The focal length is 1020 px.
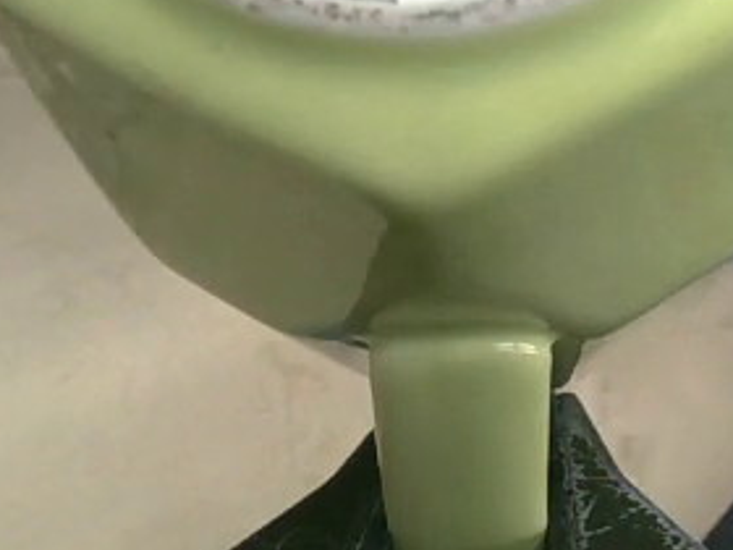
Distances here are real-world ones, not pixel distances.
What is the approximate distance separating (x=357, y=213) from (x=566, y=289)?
0.78 inches

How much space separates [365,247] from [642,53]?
0.025 m

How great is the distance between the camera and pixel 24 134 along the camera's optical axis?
0.445 metres

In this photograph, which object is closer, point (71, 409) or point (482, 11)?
point (482, 11)

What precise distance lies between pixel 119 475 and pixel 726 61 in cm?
35.4

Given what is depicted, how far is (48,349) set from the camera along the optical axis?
40.3cm

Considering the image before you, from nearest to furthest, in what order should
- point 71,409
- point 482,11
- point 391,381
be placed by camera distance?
point 482,11
point 391,381
point 71,409

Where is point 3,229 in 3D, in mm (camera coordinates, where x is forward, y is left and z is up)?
(419, 137, 18)

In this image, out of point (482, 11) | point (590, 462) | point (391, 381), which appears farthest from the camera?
point (590, 462)

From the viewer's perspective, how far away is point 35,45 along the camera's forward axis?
0.076 meters

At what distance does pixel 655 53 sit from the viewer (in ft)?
0.219

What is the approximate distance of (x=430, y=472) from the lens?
0.292ft

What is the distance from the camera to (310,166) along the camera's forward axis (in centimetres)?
7.2

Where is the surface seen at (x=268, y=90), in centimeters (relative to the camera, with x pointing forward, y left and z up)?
(7.0, 0.6, 1.2)

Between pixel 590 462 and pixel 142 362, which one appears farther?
pixel 142 362

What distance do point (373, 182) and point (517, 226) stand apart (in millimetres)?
12

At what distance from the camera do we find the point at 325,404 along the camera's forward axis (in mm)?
456

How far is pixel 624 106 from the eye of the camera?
0.068 metres

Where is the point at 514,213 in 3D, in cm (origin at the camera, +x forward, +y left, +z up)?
(7.3, -1.1, 0.4)

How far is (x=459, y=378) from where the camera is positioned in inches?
3.37

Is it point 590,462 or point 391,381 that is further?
point 590,462

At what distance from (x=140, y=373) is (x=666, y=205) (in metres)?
0.360

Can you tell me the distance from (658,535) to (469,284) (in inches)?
1.17
